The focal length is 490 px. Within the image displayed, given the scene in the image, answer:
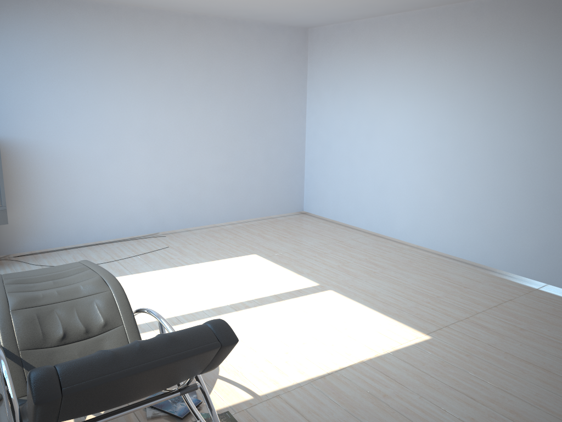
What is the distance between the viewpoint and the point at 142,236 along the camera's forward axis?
6584 mm

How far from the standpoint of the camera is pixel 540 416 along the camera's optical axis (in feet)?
9.65

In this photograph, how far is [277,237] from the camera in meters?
6.73

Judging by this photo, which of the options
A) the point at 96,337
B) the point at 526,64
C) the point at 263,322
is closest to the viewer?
the point at 96,337

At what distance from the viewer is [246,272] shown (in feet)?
17.4

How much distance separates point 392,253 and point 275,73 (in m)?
3.24

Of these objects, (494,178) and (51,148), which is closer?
(494,178)

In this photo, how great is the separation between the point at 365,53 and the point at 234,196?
2.77 meters

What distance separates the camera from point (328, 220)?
7.69m

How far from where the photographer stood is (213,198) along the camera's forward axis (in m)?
7.12

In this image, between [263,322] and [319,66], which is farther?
[319,66]

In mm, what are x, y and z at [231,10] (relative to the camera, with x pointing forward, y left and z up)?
(6159, 622, 2532)

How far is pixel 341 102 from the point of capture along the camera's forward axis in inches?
282

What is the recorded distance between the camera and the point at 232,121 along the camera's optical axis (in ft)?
23.2

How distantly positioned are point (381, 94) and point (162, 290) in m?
3.85

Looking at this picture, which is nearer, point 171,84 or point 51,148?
point 51,148

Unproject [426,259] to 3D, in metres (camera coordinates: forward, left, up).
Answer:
(5.89, -1.76, -0.58)

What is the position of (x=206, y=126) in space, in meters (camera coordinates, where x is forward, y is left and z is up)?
(6.83, 1.05, 1.19)

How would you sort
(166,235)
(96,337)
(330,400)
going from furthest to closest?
(166,235), (330,400), (96,337)

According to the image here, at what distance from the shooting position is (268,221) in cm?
758

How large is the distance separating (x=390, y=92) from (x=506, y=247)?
8.04ft

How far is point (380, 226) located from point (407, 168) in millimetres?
937

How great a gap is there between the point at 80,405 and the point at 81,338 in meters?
1.16
